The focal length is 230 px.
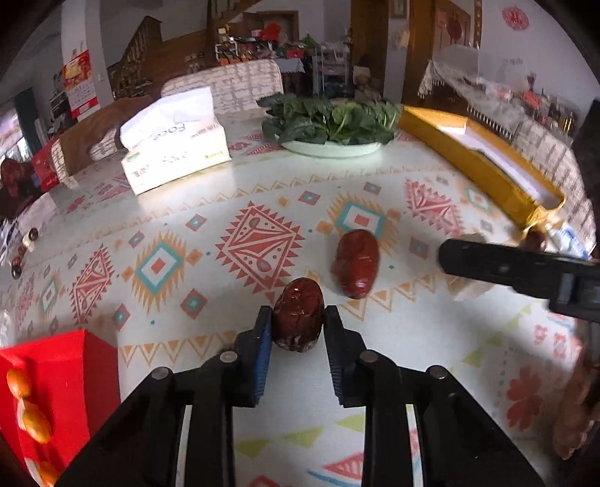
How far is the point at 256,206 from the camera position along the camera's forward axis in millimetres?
216

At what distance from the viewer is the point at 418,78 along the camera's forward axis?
5.494 ft

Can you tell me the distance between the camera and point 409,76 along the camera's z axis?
1781 mm

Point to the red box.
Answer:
(75, 375)

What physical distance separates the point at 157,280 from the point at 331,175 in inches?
8.11

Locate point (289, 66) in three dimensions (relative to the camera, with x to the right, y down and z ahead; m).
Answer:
(-0.104, -2.083, 1.963)

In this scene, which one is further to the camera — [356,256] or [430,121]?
[430,121]

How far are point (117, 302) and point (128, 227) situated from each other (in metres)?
0.101

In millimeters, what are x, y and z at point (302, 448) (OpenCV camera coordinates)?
(2, 105, 90)

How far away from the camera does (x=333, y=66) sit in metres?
2.727

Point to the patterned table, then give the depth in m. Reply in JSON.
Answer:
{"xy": [225, 210], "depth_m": 0.214}

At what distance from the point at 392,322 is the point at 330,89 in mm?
3920

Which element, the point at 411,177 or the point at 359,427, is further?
the point at 411,177

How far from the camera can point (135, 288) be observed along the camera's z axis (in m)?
0.157

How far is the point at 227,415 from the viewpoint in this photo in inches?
2.07

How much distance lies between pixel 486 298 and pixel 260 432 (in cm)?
19.2

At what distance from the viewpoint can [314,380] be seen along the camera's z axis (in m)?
0.117

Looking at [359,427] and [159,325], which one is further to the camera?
[159,325]

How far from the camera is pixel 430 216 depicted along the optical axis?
8.01 inches
